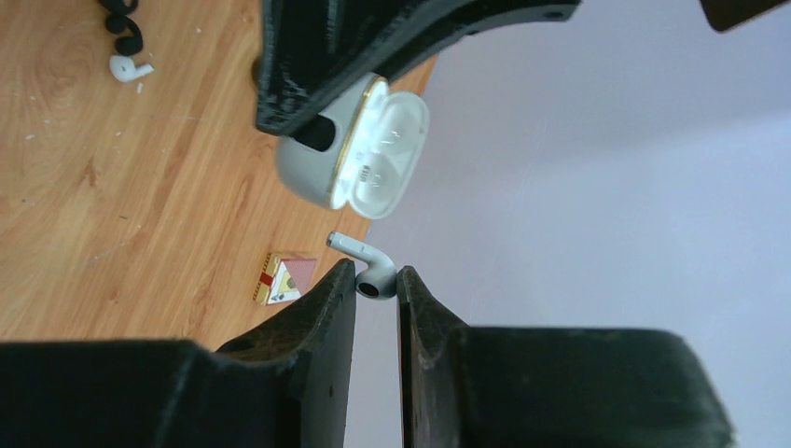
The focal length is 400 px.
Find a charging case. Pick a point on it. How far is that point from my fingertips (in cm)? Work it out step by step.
Where the fingertips would meet: at (375, 270), depth ≈ 14.9 cm
Charging case: at (347, 159), depth ≈ 14.0 cm
Ahead = object depth − fingertip depth = 14.0 − 14.9 = -0.9 cm
Right of the fingertips ≈ -0.9 cm
Down from the fingertips ≈ -4.0 cm
Straight-line distance = √(ahead² + right² + down²) = √((-0.9)² + (-0.9)² + (-4.0)²) = 4.2 cm
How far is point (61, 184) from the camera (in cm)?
27.9
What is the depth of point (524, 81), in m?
0.715
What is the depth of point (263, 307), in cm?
54.5
